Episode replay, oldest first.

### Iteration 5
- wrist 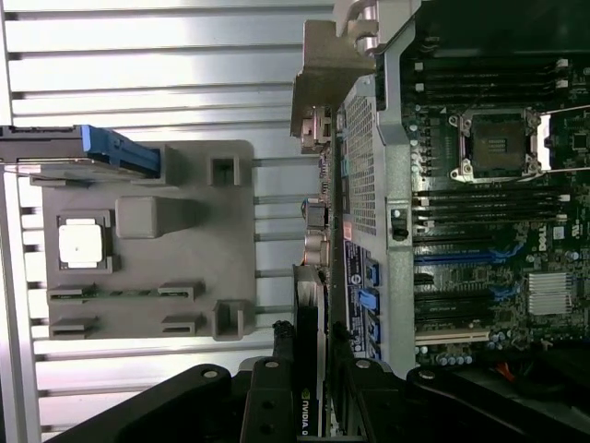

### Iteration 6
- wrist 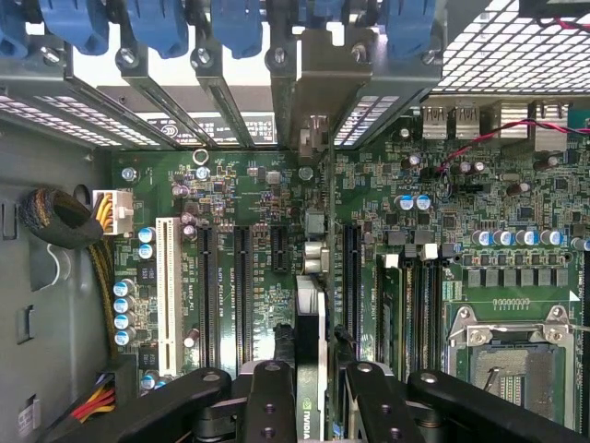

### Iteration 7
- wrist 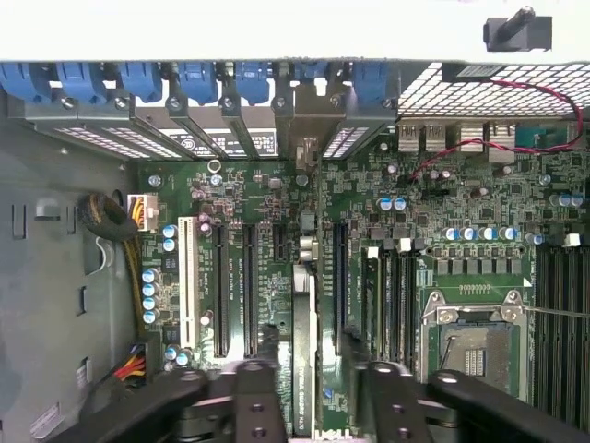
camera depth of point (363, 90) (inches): 5.1
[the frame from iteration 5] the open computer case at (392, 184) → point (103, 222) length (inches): 11.5
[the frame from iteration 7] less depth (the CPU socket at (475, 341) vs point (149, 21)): point (149, 21)
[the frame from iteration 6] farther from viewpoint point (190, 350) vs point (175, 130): point (190, 350)
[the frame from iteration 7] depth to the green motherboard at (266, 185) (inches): 9.8
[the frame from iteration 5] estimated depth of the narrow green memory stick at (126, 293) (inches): 14.5
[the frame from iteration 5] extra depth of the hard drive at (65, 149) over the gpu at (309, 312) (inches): 3.4
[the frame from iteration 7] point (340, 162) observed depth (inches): 9.8
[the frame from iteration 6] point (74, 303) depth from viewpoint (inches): 7.1
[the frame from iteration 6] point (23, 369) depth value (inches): 5.8
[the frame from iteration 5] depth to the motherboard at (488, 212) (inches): 14.9
